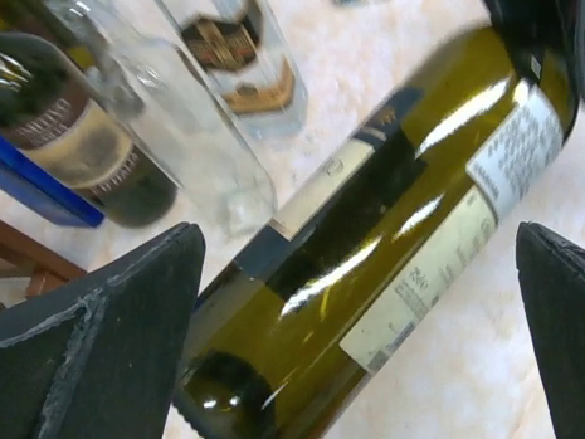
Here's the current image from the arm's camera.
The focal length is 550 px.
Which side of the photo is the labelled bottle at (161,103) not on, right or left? right
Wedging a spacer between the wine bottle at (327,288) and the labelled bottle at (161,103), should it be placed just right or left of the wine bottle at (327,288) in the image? left
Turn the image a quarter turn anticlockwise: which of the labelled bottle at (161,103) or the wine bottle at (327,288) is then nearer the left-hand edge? the labelled bottle
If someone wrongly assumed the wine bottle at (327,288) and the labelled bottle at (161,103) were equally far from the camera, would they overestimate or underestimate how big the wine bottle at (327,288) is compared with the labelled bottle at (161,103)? overestimate
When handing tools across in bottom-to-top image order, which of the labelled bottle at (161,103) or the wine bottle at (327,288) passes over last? the labelled bottle
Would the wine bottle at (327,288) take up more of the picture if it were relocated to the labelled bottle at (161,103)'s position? no
